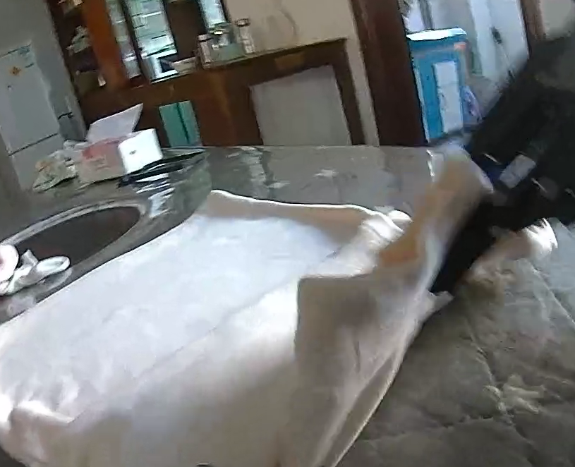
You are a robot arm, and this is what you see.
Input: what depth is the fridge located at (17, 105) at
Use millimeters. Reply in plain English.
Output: Measured from the camera, the fridge located at (17, 105) is 3609 mm away.
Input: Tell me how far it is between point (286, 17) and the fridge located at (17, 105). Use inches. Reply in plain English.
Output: As the crow flies, point (286, 17) to the fridge located at (17, 105) is 92.2 in.
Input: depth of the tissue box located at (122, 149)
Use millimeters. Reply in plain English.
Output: The tissue box located at (122, 149) sits 771 mm from the camera.
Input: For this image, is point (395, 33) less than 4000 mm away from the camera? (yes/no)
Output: yes
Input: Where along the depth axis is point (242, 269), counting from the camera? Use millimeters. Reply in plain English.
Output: Measured from the camera, point (242, 269) is 340 mm away.
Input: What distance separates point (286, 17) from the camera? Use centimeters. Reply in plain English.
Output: The depth of point (286, 17) is 246.5 cm.
